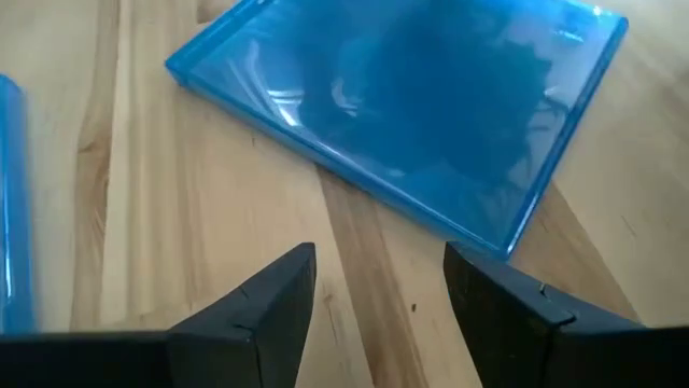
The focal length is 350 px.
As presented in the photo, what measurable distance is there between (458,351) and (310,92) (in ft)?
0.40

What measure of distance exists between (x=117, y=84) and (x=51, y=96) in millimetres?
36

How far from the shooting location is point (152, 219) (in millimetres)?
139

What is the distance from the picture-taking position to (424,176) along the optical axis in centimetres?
13.6

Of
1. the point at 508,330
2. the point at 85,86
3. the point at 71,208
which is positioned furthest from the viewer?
the point at 85,86

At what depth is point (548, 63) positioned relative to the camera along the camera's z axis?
159mm

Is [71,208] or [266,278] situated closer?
[266,278]

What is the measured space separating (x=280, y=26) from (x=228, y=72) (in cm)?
4.0

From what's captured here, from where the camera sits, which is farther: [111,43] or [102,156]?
[111,43]

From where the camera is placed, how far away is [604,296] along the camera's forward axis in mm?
112

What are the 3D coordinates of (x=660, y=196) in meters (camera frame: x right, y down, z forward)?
(0.113, 0.001, 0.126)

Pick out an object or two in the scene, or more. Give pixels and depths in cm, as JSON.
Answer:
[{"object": "blue case", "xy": [409, 119], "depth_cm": 15.0}]

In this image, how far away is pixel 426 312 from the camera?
114mm

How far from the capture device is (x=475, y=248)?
12.2 centimetres

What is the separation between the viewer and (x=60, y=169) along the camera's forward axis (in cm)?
15.5

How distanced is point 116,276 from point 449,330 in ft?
0.40

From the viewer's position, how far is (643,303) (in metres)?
0.11

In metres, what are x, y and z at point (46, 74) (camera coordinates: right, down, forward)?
(-0.164, -0.065, 0.186)
